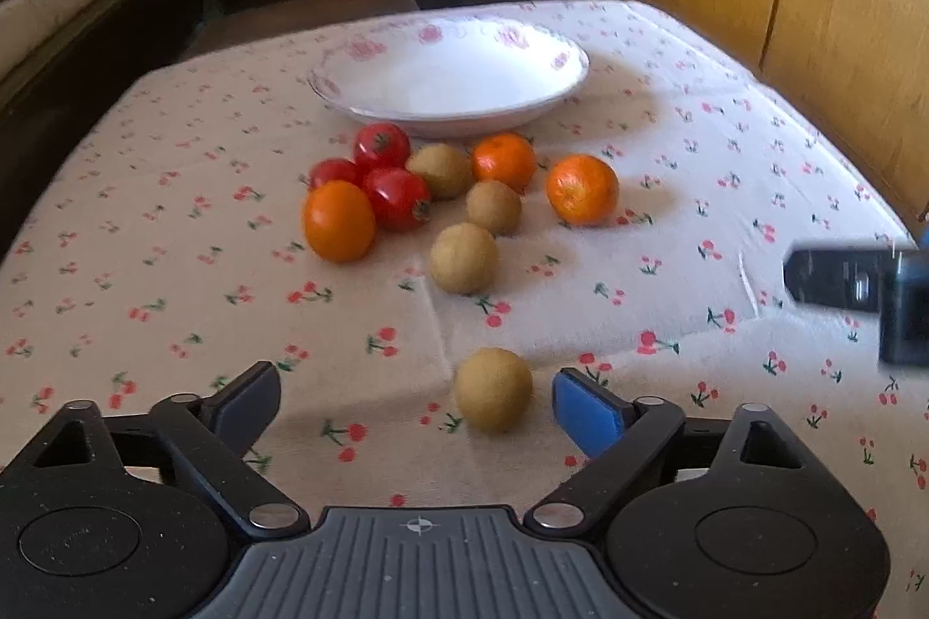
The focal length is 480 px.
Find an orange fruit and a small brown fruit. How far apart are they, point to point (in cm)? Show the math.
Orange fruit: at (340, 226), depth ≈ 20.3 cm
Small brown fruit: at (465, 255), depth ≈ 18.9 cm
Gap across the image ≈ 5.3 cm
Depth gap = 20.3 - 18.9 = 1.4 cm
Distance = √(gap across the image² + depth gap²) = √(5.3² + 1.4²) = 5.5 cm
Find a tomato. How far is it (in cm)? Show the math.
Position in the image: (400, 197)
Edge pixels: (396, 168), (396, 230)
Span in pixels = 230 - 168 = 62 px
True span ≈ 2.9 cm
Distance = focal length · true span / span in pixels = 480 · 2.9 / 62 = 22.5 cm
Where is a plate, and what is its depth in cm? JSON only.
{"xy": [440, 78], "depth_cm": 33.3}
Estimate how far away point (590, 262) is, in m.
0.207
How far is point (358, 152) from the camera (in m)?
0.235
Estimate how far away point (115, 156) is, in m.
0.304
